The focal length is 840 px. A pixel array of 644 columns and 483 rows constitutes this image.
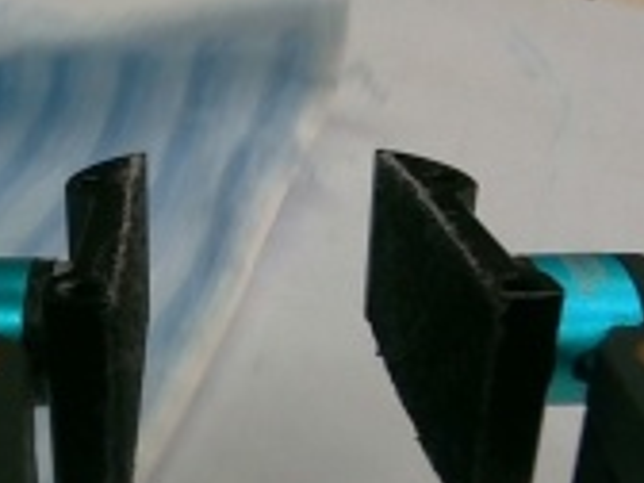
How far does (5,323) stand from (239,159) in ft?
0.453

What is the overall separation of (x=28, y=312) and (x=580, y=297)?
51mm

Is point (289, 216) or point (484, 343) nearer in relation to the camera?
point (484, 343)

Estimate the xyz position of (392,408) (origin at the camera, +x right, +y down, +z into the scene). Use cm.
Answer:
(1.3, 3.3, 17.4)

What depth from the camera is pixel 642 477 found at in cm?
6.7

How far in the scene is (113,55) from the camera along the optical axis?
226mm

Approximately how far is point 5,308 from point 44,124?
14.4 centimetres

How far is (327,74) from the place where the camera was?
0.758 ft

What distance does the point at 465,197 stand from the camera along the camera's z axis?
0.095 m

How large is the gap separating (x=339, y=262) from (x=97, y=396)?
4.79 inches

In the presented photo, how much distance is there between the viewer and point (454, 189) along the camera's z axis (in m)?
0.096

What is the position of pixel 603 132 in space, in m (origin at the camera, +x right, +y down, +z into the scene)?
(0.071, -0.029, 0.230)

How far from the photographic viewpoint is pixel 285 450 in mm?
165

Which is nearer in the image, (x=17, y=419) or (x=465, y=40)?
(x=17, y=419)

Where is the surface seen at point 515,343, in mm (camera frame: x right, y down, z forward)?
(16, 9, 77)

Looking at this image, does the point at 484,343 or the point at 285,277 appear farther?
the point at 285,277

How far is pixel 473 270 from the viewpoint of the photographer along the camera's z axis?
0.264 feet

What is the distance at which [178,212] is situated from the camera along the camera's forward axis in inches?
7.71

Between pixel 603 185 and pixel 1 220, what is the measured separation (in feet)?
0.480

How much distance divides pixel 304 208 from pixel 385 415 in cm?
5.4

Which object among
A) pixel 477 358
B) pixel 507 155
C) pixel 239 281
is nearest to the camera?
pixel 477 358

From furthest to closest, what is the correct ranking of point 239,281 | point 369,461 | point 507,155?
point 507,155, point 239,281, point 369,461

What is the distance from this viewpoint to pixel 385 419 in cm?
17.2
